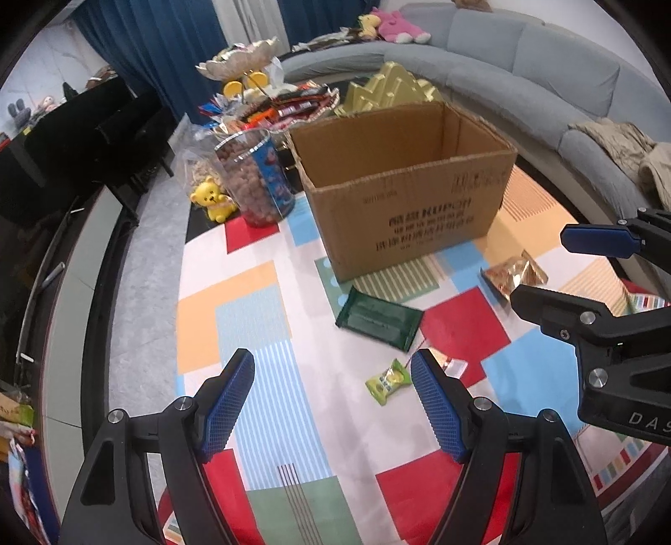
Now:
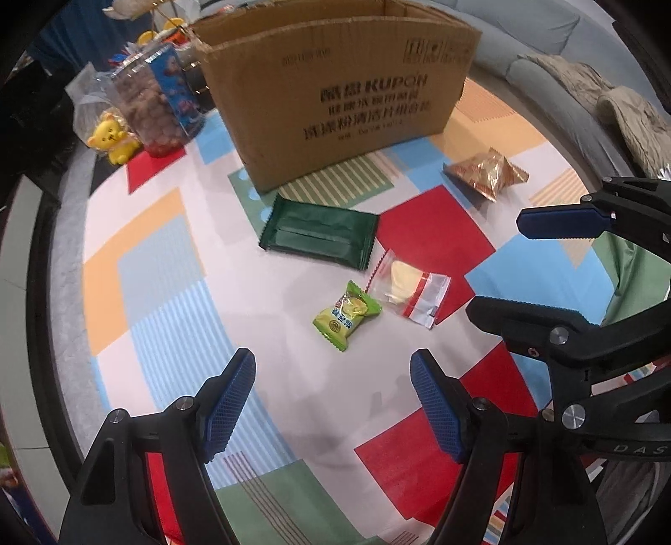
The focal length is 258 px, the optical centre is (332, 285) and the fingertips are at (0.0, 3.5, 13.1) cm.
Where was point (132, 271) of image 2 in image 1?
[228, 319]
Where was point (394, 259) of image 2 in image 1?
[429, 345]
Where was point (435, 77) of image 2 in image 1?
[477, 198]
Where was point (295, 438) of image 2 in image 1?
[335, 459]
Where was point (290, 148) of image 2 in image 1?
[365, 254]
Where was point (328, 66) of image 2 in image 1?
[395, 202]
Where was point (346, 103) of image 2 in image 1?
[407, 226]
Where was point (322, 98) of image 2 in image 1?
[390, 223]
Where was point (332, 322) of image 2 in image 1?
[378, 385]
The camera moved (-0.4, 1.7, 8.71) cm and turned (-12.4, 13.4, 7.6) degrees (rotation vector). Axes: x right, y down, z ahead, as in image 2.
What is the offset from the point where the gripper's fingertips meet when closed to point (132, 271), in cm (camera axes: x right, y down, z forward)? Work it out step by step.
In image 1: (228, 319)
Lens distortion: too large to triangulate
Depth: about 21.2 cm
Right of the camera: about -21.1 cm
Down from the camera: about -1.4 cm
From the fingertips = (right, down, depth) - fingertips = (-21.1, -1.4, 21.2) - (0.0, 3.5, 13.1) = (-21.1, -4.9, 8.1) cm
Between the fingers? no
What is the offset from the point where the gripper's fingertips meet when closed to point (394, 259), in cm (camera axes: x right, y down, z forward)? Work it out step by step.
In image 1: (429, 345)
Lens distortion: too large to triangulate
Depth: about 20.0 cm
Right of the camera = (x - centre x) * depth / focal length = (394 - 332) * 20.0 / 258 = 4.8 cm
Down from the camera = (y - centre y) * depth / focal length = (259 - 285) * 20.0 / 258 = -2.0 cm
From the fingertips = (right, down, depth) - fingertips = (4.8, -2.0, 20.0) - (0.0, 3.5, 13.1) = (4.8, -5.5, 6.9) cm
Between the fingers? no
